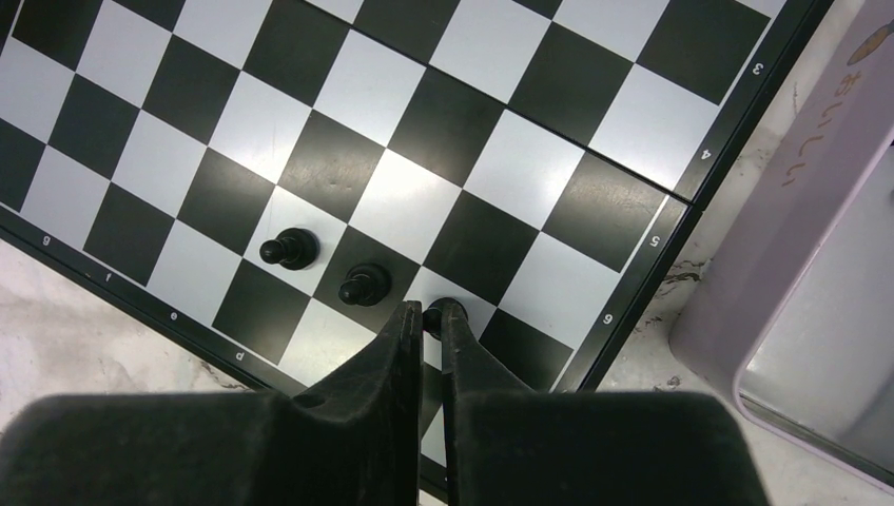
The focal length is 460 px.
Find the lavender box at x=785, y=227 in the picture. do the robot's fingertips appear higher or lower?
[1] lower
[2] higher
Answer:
1
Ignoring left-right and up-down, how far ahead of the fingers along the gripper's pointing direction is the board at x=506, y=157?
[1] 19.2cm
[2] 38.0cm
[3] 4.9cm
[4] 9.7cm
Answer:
3
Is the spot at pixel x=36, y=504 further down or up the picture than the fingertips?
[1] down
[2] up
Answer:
1
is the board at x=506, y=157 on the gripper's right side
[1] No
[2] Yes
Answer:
2
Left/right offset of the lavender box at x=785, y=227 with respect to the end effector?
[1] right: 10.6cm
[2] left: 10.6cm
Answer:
1
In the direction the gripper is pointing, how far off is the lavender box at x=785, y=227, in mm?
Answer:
12mm
